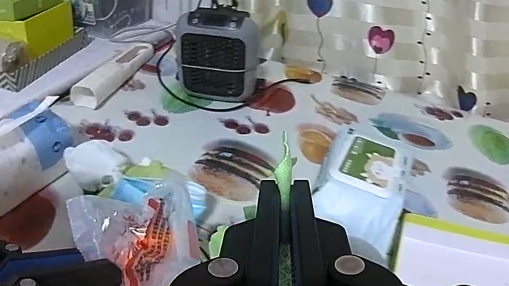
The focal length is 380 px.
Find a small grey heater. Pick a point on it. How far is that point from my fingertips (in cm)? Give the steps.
Where the fingertips would meet: pixel (281, 201), depth ≈ 12.9 cm
Small grey heater: pixel (218, 42), depth ≈ 49.9 cm
Forward = object depth − fingertip depth = 49.9 − 12.9 = 37.0 cm
Right of the fingertips ≈ -8.2 cm
Down from the fingertips ≈ -11.1 cm
Straight-line distance = √(forward² + right² + down²) = √(37.0² + (-8.2)² + (-11.1)²) = 39.5 cm
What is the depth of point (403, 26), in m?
0.632
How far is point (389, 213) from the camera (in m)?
0.310
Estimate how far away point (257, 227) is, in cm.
9.4
